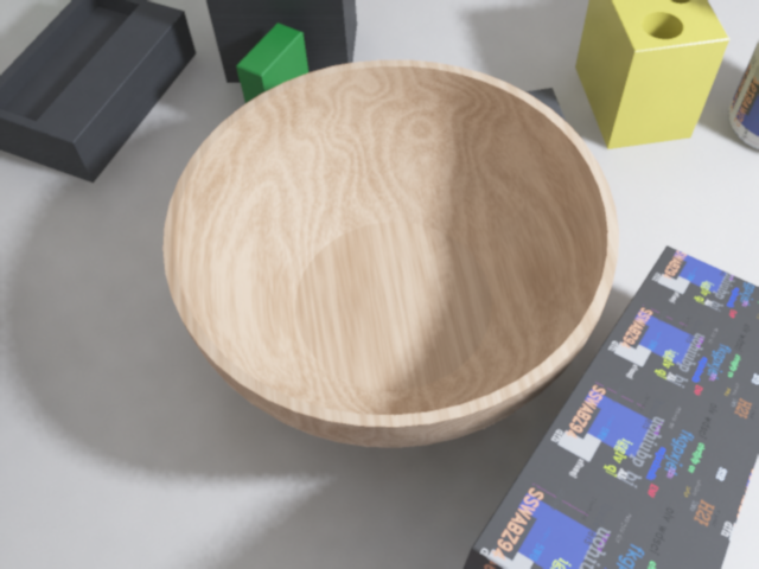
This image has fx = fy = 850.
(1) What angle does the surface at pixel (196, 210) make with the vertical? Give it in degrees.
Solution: 7 deg
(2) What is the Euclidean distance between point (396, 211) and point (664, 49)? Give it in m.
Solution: 0.160 meters
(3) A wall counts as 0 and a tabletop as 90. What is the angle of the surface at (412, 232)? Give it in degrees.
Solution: 90 deg
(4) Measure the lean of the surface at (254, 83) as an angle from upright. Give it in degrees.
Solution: 0 deg
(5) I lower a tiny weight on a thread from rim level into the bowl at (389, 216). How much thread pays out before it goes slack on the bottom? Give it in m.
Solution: 0.071 meters
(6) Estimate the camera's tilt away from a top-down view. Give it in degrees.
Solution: 33 deg
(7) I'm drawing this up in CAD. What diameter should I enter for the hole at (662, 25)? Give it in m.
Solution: 0.021 meters
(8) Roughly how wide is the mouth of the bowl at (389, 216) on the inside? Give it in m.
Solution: 0.190 meters
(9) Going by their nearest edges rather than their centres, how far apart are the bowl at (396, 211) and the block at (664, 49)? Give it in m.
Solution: 0.060 meters
